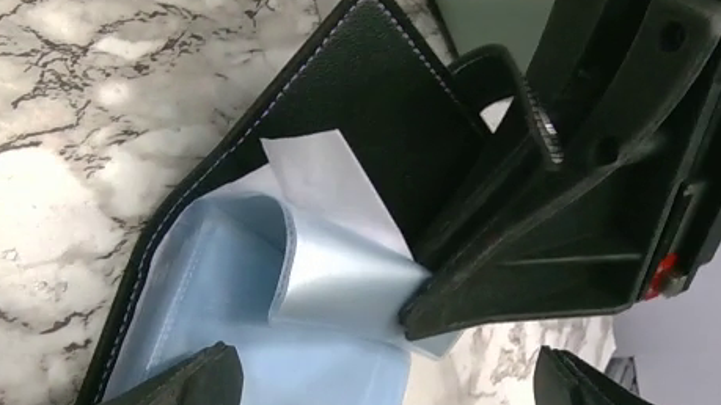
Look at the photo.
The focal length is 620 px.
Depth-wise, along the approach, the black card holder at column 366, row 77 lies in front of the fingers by 2.7 inches.
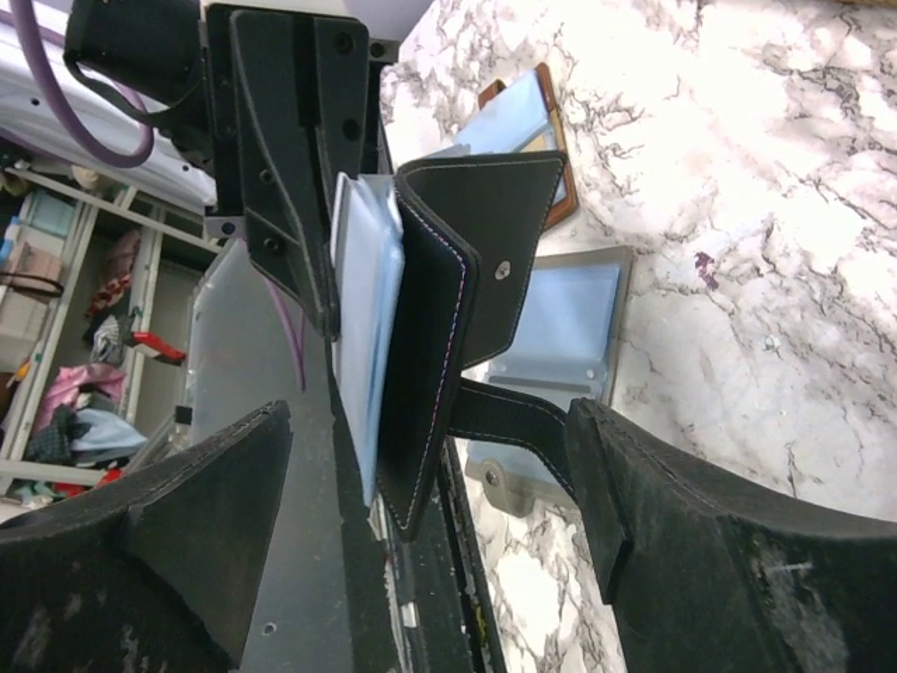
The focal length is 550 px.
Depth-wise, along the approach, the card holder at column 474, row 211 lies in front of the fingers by 3.2 inches.
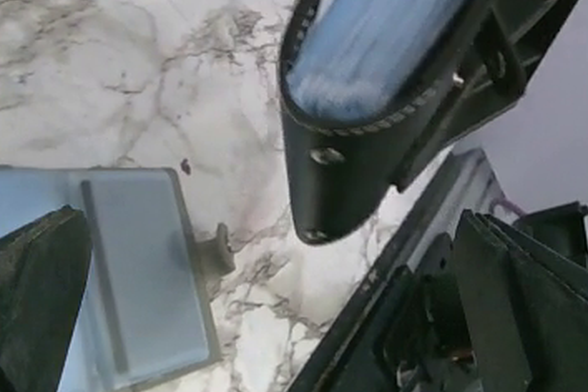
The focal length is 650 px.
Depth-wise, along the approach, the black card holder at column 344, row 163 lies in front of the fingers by 0.4 inches.
